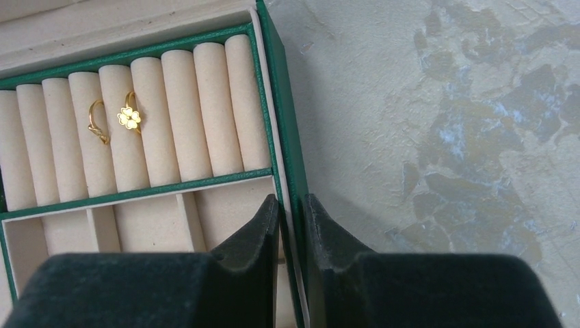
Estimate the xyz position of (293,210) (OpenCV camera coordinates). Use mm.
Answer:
(-1, 18, 132)

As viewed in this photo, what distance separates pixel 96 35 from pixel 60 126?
1.95 inches

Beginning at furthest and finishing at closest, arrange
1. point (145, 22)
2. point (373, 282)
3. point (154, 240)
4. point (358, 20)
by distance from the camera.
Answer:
point (358, 20) > point (154, 240) > point (145, 22) > point (373, 282)

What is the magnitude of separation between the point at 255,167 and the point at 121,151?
0.223 feet

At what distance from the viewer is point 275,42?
0.474 feet

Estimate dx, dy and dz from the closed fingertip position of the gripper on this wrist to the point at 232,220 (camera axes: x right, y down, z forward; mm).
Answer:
(-30, 11, 0)

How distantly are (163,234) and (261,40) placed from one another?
111mm

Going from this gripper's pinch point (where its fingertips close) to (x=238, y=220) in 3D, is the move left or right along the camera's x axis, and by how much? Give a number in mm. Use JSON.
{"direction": "left", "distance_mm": 27}

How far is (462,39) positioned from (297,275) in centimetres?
16.5

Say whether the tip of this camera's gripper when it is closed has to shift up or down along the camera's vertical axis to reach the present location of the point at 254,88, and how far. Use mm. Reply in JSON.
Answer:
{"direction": "up", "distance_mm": 52}

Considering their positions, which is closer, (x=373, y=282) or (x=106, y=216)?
(x=373, y=282)

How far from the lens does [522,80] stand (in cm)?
17.3

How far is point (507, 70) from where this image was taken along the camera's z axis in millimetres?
174

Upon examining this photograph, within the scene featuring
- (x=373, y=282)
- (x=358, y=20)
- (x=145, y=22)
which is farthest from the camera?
(x=358, y=20)

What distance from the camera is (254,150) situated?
13.5 centimetres

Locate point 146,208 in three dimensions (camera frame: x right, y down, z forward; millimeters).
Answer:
(-79, 21, 157)

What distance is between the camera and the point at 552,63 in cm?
17.1

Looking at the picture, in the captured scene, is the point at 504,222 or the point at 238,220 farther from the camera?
the point at 504,222

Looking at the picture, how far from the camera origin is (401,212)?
0.184 metres

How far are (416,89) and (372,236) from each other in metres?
0.095

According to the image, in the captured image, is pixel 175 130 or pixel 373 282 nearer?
pixel 373 282

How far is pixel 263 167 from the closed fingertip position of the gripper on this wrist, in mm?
25

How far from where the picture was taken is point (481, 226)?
179mm

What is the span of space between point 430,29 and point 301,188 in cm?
12.6

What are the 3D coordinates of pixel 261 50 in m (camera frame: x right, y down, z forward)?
(-0.015, -0.051, 0.128)

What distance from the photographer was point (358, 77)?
18.4cm

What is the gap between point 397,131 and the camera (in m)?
0.182
